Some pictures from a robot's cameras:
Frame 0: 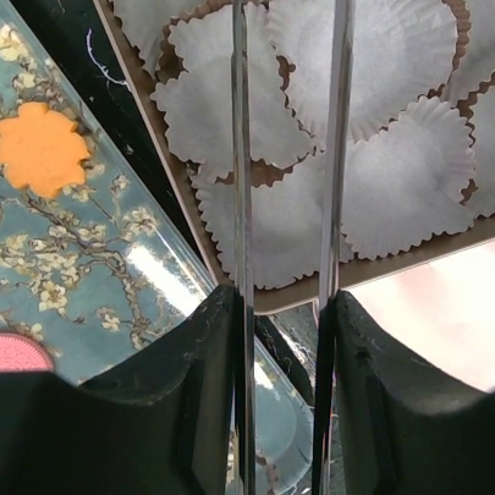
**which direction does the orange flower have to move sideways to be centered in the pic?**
right

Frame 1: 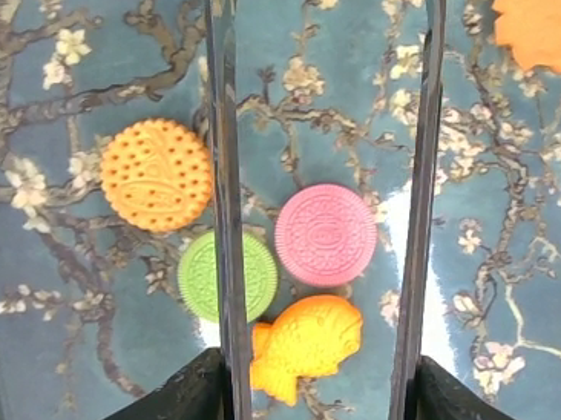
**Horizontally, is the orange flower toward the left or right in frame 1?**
right

